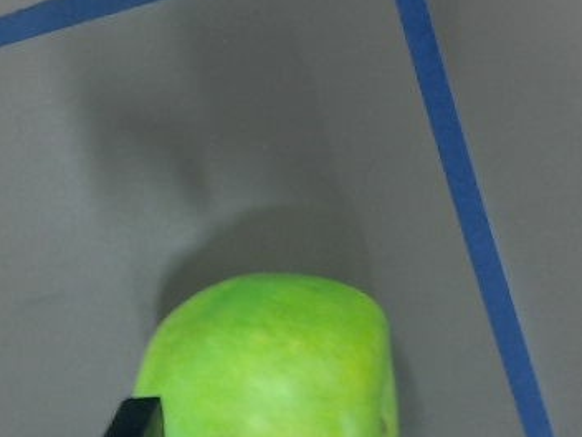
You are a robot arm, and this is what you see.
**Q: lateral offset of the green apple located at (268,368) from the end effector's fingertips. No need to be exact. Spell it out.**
Left: three centimetres

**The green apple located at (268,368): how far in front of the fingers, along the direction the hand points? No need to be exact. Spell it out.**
Three centimetres

